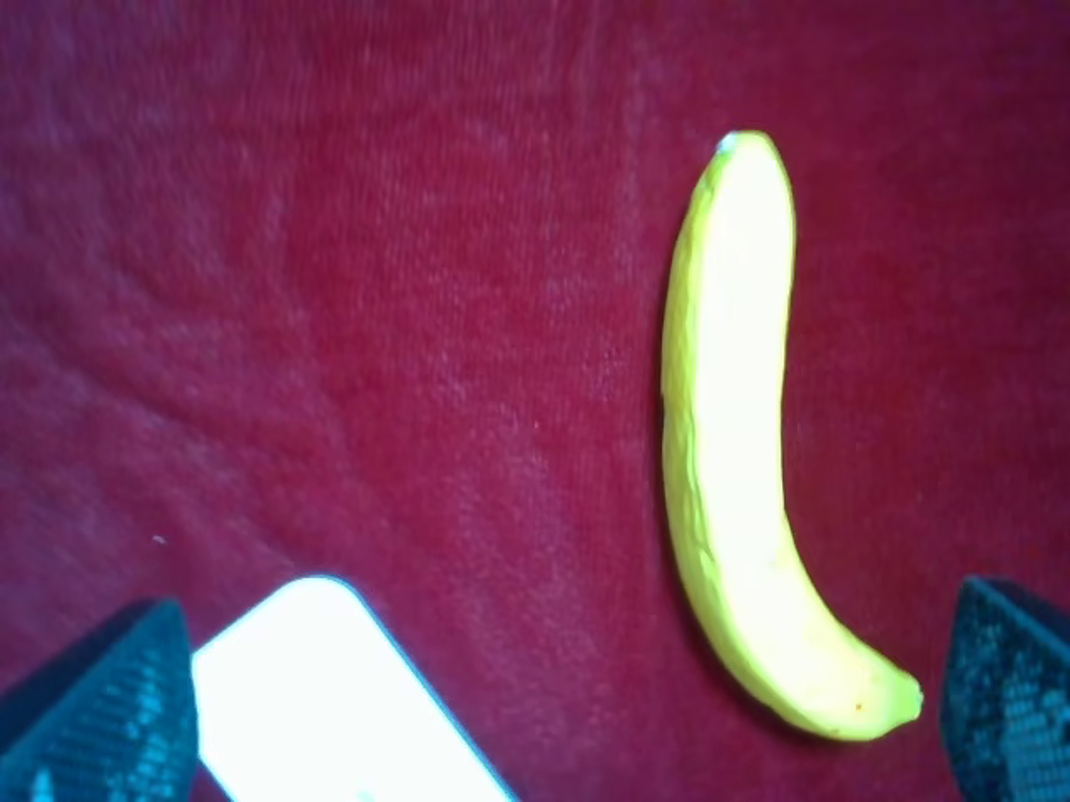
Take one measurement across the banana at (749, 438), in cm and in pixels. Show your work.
Actual size ≈ 16.4 cm
Endpoints: (689, 204), (827, 738)
Apparent size = √((827 - 689)² + (738 - 204)²) = 552 px
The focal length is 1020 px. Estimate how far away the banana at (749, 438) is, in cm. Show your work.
Distance = focal length × actual size / apparent size = 1020 × 16.4 / 552 = 30.3 cm
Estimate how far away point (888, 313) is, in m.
0.329
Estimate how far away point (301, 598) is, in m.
0.296
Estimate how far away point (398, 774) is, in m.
0.300
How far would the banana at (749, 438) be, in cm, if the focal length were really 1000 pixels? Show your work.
Distance = focal length × actual size / apparent size = 1000 × 16.4 / 552 = 29.7 cm
